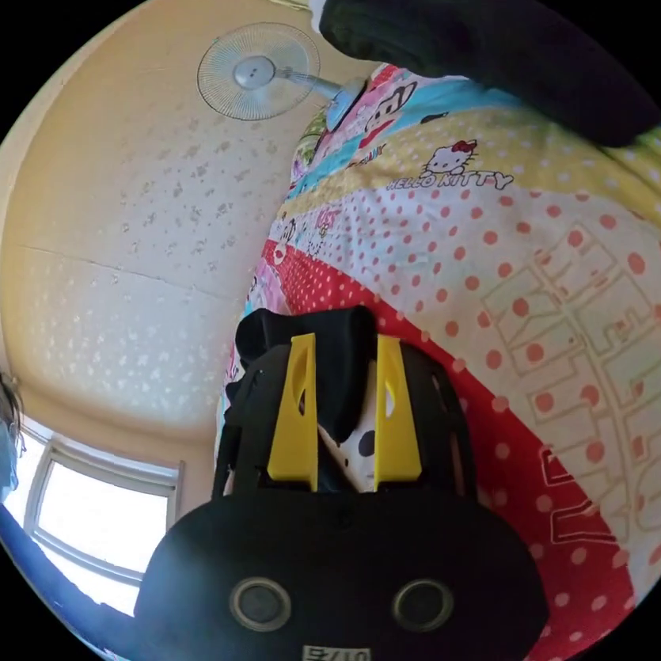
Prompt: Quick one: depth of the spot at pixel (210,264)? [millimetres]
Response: 1076

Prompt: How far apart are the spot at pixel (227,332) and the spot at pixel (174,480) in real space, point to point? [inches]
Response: 51.0

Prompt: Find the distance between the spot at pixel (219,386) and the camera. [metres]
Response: 1.408

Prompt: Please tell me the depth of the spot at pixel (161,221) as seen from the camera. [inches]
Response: 34.8

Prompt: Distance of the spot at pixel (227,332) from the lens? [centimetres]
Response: 127.0

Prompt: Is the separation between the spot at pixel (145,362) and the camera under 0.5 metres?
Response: no

